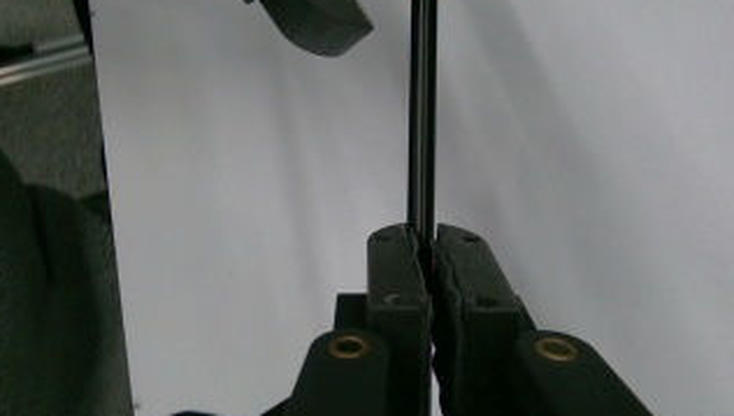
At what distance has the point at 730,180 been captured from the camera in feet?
0.671

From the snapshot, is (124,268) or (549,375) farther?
(124,268)

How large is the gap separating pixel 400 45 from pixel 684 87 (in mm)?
129

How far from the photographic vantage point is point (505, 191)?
21.0 centimetres

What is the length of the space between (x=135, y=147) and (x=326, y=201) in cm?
9.3

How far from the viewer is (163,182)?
0.223 m

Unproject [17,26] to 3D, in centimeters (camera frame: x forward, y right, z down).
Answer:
(111.1, -75.9, -39.3)

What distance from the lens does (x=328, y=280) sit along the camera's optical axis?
199mm

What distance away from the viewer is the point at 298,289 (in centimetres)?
19.8

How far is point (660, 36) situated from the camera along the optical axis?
23.8cm

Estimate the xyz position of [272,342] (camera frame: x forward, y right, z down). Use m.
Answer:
(0.190, -0.036, 0.051)

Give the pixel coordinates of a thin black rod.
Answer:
(419,89)

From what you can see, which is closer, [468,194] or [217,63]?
[468,194]

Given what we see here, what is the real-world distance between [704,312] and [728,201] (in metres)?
0.050

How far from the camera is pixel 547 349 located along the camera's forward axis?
6.5 centimetres

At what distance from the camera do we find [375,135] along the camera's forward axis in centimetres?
22.5

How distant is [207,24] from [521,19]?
0.156m

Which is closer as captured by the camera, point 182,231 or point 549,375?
point 549,375
